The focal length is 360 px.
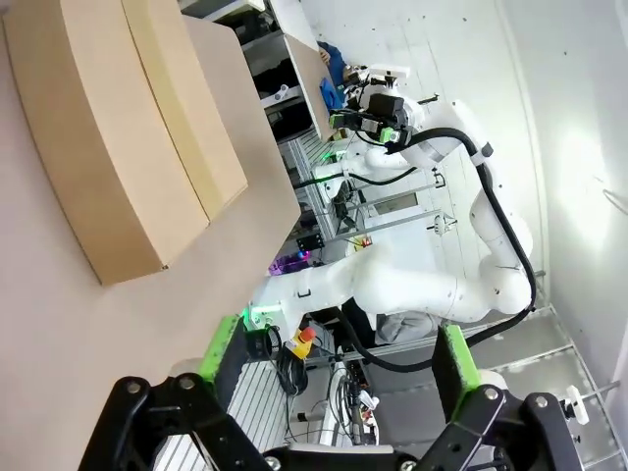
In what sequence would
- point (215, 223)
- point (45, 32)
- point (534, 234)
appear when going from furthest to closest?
point (534, 234) > point (215, 223) > point (45, 32)

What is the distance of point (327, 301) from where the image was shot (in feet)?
2.833

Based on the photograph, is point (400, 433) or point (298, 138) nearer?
point (298, 138)

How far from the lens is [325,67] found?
88.39 inches

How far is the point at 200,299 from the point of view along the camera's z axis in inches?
20.39

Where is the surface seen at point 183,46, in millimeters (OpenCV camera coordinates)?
(-184, -272, 424)

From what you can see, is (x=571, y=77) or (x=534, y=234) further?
(x=534, y=234)

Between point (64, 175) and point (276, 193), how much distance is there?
0.637m

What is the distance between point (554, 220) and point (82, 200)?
3.649 meters

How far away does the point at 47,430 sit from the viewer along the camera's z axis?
0.226 meters

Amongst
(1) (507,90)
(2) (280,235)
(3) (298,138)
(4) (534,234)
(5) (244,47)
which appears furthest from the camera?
(4) (534,234)

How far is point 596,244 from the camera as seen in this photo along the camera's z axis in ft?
7.163

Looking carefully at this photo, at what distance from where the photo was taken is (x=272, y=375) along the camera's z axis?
36.46 inches

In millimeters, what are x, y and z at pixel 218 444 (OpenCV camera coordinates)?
(-23, 48, 73)

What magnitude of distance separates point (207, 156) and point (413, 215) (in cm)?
170.1

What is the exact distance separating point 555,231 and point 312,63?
274.6 cm

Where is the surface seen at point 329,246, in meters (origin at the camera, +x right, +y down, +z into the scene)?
(0.083, 0.033, 1.983)

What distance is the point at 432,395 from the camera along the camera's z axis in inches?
112.15

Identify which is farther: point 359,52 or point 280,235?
point 359,52

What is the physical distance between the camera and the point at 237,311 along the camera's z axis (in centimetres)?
61.0

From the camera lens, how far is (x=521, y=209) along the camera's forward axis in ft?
10.423

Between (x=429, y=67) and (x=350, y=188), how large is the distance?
4.643 ft

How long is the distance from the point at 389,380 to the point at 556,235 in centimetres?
217.8
